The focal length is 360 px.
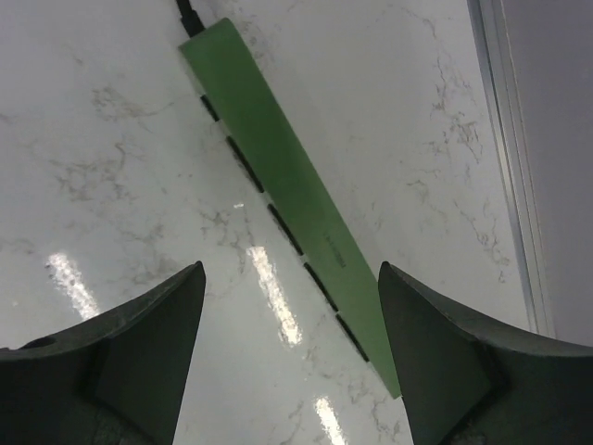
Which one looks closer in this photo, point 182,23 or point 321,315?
point 182,23

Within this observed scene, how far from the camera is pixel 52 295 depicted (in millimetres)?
211

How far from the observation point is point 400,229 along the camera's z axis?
0.266m

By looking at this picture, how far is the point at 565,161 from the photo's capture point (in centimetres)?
29.5

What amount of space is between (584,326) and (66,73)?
465 mm

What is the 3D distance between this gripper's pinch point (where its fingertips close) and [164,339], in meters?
0.058

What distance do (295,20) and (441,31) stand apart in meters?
0.105

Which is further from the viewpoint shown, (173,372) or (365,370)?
(365,370)

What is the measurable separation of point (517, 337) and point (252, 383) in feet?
0.708

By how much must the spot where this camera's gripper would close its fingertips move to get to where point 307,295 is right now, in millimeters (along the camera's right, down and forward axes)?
(11, 30, 107)

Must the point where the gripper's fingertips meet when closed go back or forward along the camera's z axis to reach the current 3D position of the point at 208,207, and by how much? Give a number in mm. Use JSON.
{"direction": "forward", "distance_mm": 77}

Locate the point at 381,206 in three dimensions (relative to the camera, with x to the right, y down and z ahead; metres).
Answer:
(0.062, -0.012, 0.259)

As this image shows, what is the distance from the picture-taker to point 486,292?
0.982ft

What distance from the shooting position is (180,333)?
12.0 cm

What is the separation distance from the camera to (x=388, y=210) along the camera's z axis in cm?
26.1

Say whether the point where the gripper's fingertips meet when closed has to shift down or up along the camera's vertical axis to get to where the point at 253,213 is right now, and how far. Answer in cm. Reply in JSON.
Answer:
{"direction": "up", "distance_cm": 2.7}

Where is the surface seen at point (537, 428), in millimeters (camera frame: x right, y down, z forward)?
(39, 33, 57)

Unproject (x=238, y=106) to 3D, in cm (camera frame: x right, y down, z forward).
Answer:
(-2.8, -5.8, 17.8)

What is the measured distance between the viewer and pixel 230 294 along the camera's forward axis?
240 mm

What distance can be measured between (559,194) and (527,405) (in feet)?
1.050

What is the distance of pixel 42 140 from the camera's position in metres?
0.196

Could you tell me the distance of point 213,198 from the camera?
226 millimetres

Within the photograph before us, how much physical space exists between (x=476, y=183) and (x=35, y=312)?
12.26 inches

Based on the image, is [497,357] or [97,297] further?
[97,297]

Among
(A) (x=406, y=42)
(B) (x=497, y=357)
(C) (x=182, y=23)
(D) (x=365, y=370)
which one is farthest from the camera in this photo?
(D) (x=365, y=370)

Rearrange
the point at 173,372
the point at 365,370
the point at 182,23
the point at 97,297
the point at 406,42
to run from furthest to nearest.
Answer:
the point at 365,370
the point at 406,42
the point at 97,297
the point at 182,23
the point at 173,372

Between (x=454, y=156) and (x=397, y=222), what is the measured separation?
0.215 ft
